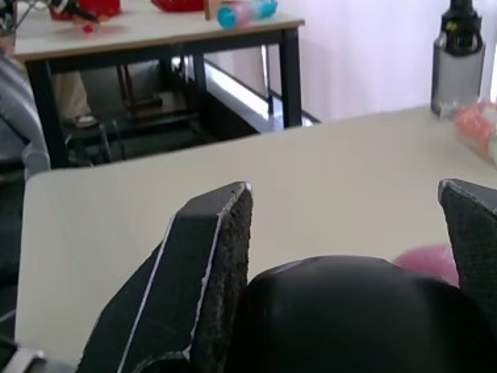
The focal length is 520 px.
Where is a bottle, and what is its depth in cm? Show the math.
Pixel: (458, 47)
Endpoints: (434, 54), (483, 58)
Size in the image = sqrt((483 - 434)**2 + (58 - 54)**2) = 49 px
Physical size ~ 8.2 cm
Depth = focal length * physical size / size in the image = 520 * 8.2 / 49 = 87.0 cm
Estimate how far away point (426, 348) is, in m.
0.068
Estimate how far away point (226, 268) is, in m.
0.075
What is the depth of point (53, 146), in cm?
146.7
